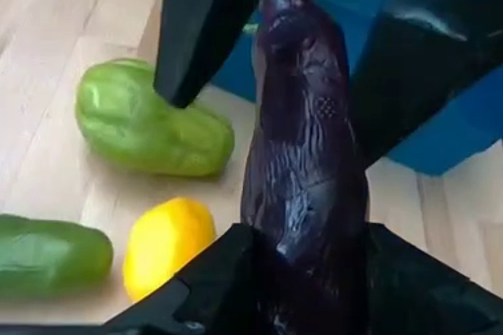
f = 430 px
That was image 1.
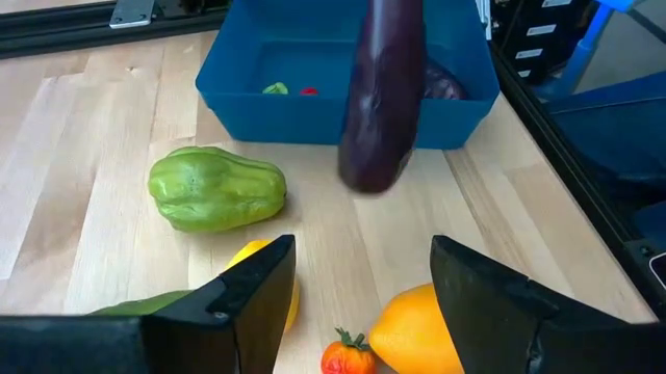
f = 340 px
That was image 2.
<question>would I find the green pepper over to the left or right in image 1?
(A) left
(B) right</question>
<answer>(A)</answer>
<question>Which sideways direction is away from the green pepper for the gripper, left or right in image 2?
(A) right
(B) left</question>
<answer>(A)</answer>
